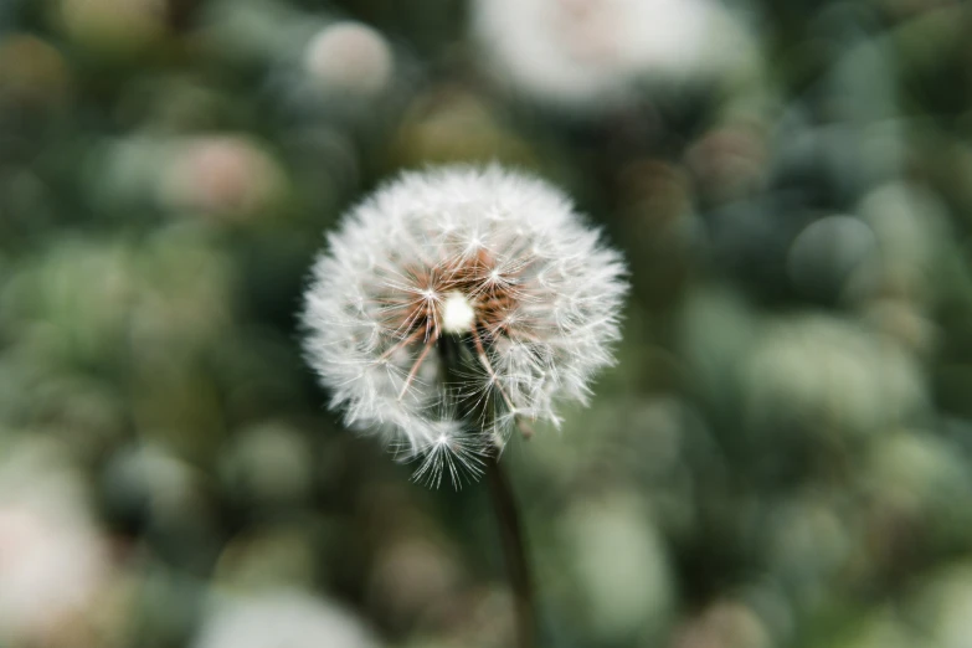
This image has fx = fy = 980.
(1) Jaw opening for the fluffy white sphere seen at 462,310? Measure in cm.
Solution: 4.2 centimetres.
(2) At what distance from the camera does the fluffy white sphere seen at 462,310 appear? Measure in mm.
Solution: 123 millimetres.
